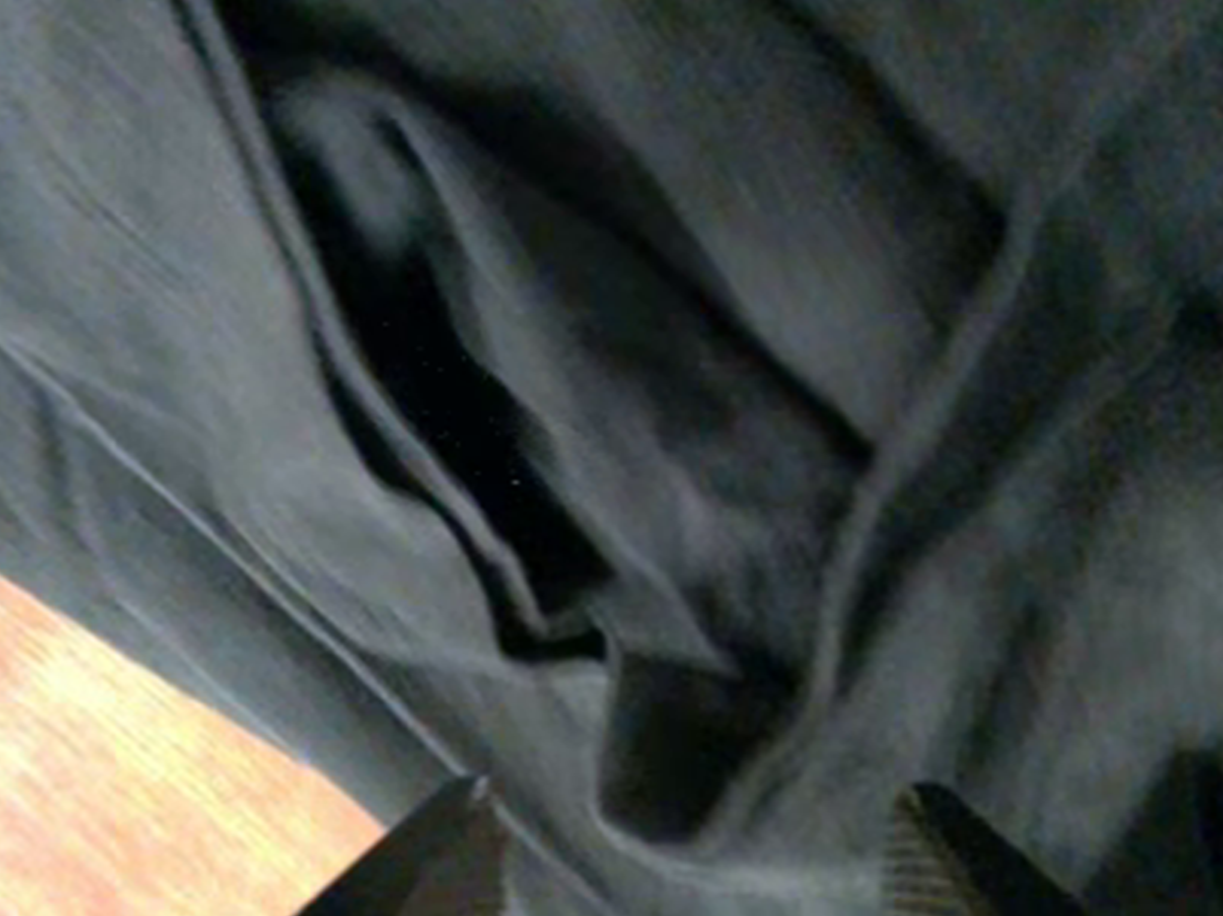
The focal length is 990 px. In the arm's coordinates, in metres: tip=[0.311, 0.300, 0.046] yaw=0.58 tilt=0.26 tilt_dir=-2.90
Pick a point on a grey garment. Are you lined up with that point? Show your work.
Grey garment: at (743, 375)
Spot straight below the gripper: (769, 617)
Offset right in the image ≈ -0.005 m
Offset up in the image ≈ 0.032 m
Image right, in the arm's axes = (cos(yaw), sin(yaw)) = (cos(0.58), sin(0.58)) = (0.836, 0.548)
Image up, in the arm's axes = (-sin(yaw), cos(yaw)) = (-0.548, 0.836)
Move = offset right × image right + offset up × image up = -0.005 × (0.836, 0.548) + 0.032 × (-0.548, 0.836) = (-0.022, 0.024) m
Target = tip + move = (0.311, 0.300) + (-0.022, 0.024) = (0.289, 0.324) m
Distance to move = √((-0.022)² + 0.024²) = 0.033 m
Lined up (within 0.02 m)? 0.033 ≥ 0.02, so no
